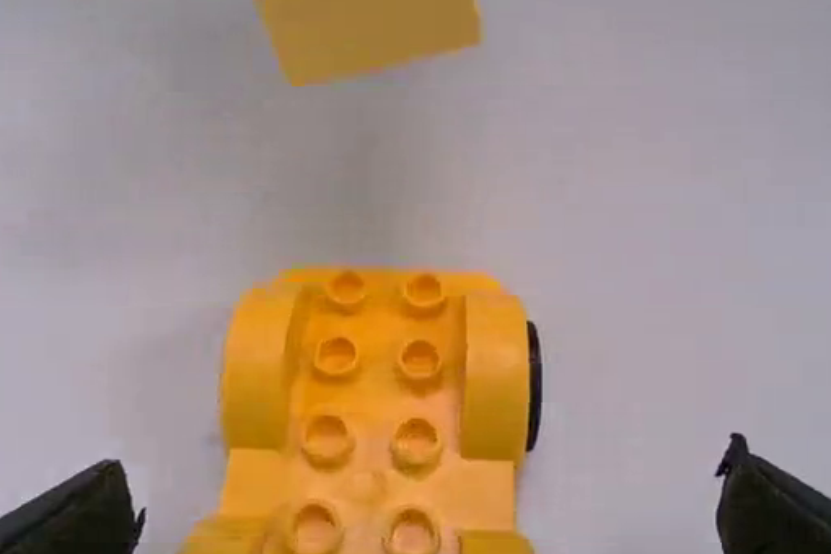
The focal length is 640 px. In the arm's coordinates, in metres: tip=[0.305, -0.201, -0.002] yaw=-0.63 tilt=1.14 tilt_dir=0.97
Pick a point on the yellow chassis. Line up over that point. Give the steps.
Yellow chassis: pixel (367, 474)
Going straight down, the gripper lands at: (431, 523)
Gap right in the picture ≈ -0.012 m
Gap up in the picture ≈ 0.008 m
Picture right, in the arm's axes = (cos(yaw), sin(yaw)) = (cos(-0.63), sin(-0.63)) = (0.808, -0.589)
Picture up, in the arm's axes = (-sin(yaw), cos(yaw)) = (0.589, 0.808)
Move = gap right × picture right + gap up × picture up = -0.012 × (0.808, -0.589) + 0.008 × (0.589, 0.808) = (-0.005, 0.014) m
New position = tip + move = (0.305, -0.201) + (-0.005, 0.014) = (0.300, -0.187) m
Distance to move = √((-0.005)² + 0.014²) = 0.015 m
Lined up before the move (within 0.02 m)? 0.015 < 0.02, so yes
